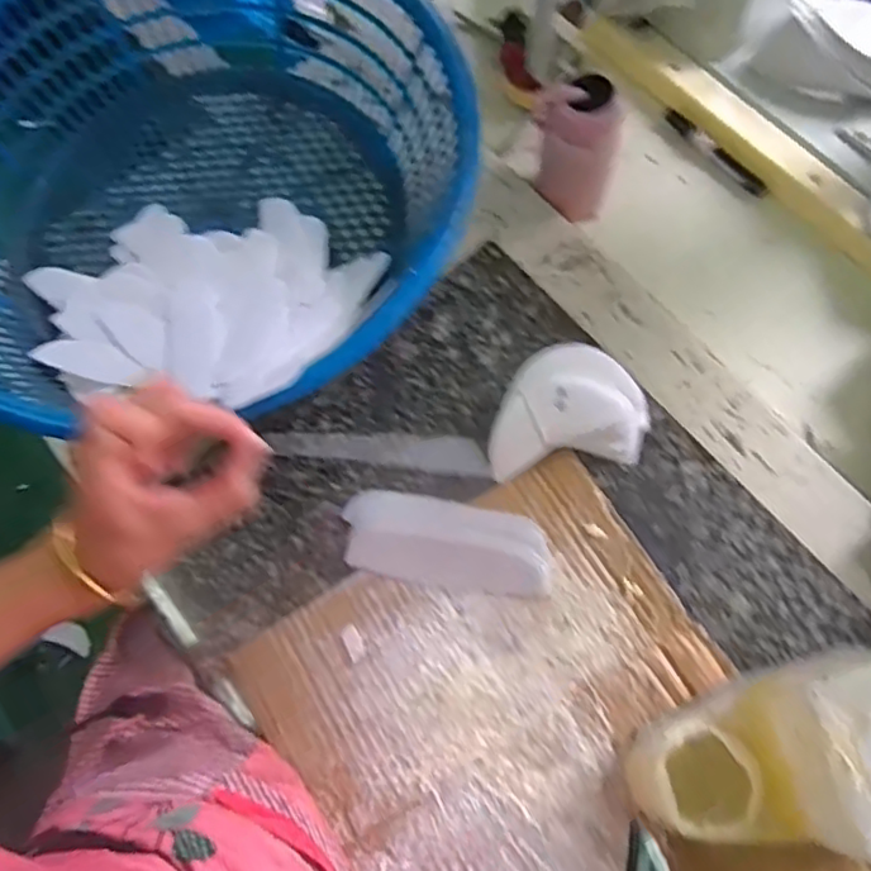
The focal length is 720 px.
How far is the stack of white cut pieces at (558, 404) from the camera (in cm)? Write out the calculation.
Edge pixels: (492, 424), (649, 424)
Actual span ≈ 13.5 cm
Span in the image = 649 - 492 = 157 px
Depth = focal length · actual span / span in the image = 720 · 13.5 / 157 = 61.9 cm
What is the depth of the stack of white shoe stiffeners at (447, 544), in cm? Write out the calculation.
Edge pixels: (342, 518), (550, 561)
Actual span ≈ 17.7 cm
Span in the image = √((550 - 342)² + (561 - 518)²) = 212 px
Depth = focal length · actual span / span in the image = 720 · 17.7 / 212 = 60.1 cm
